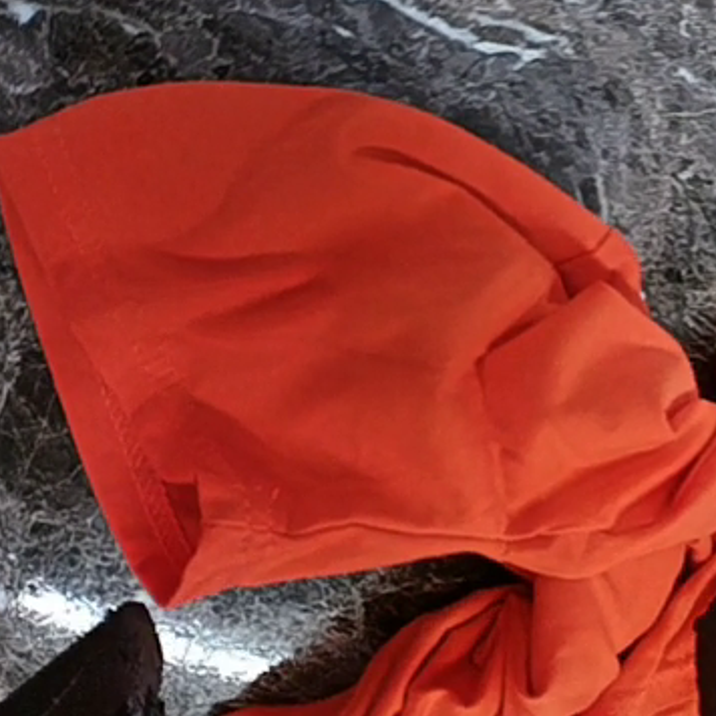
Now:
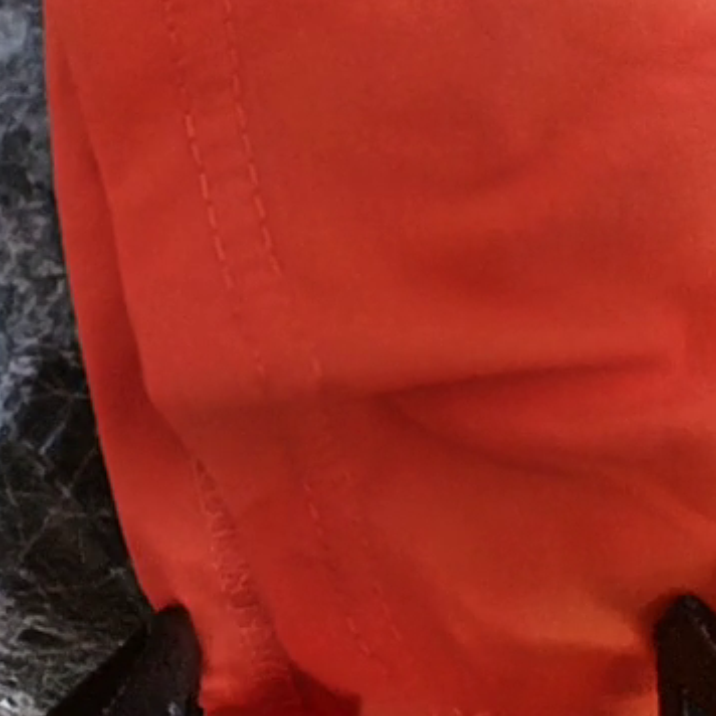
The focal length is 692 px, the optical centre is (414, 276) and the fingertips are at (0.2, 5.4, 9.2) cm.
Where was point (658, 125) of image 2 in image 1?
[280, 167]
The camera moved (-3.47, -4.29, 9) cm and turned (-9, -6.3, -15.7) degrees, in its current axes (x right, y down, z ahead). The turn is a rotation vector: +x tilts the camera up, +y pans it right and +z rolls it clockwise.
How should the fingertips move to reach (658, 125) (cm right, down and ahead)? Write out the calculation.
In image 1: (280, 167)
Lens distortion: too large to triangulate
Depth by eye ≈ 8.1 cm
Right of the camera ≈ 3.0 cm
Down from the camera ≈ -1.9 cm
Offset = (right, down, depth) - fingertips = (3.0, -1.9, 8.1) - (0.2, 5.4, 9.2) = (2.8, -7.3, -1.1) cm
Between the fingers? no
